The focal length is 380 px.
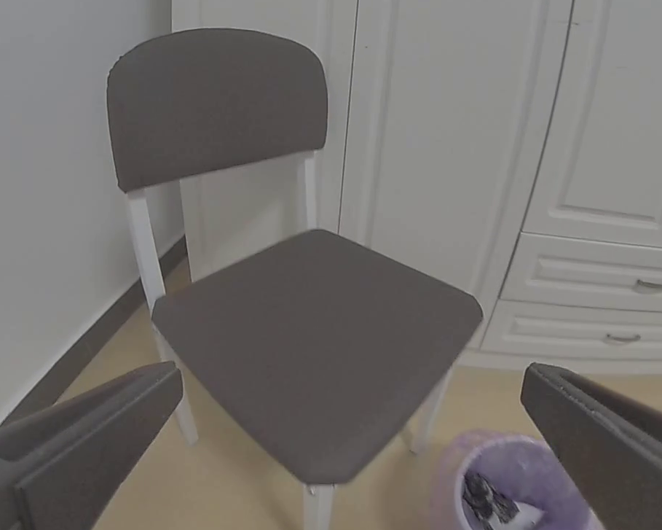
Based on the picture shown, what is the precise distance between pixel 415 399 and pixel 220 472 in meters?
0.539

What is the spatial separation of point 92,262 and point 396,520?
0.914m

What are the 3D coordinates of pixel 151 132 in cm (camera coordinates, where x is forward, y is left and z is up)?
(43.2, 23.0, 16.0)

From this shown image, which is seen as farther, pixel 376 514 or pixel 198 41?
pixel 376 514

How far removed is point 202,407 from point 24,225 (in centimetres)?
56.8

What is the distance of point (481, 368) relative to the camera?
1027mm

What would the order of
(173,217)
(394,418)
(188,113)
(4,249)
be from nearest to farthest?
(394,418)
(188,113)
(4,249)
(173,217)

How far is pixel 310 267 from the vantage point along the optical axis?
63.8 cm

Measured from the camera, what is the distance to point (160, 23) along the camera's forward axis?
885mm

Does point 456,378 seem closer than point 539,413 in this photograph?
No

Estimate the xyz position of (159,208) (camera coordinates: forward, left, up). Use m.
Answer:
(1.142, 0.549, 0.164)

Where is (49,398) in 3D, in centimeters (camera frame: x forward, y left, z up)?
(79.1, 67.5, -35.1)

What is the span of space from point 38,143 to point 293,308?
25.04 inches

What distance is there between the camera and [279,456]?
1.228 ft

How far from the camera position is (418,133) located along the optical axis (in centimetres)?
69.3

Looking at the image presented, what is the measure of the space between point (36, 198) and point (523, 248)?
1.064 metres

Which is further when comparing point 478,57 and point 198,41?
point 478,57

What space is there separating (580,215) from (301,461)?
72.8cm

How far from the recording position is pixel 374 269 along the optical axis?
2.118ft

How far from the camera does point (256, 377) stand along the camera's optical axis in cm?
44.2

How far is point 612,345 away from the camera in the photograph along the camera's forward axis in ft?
2.948

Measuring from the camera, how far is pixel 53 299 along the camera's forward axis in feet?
2.575

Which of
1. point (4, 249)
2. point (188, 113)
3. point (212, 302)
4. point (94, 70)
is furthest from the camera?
point (94, 70)
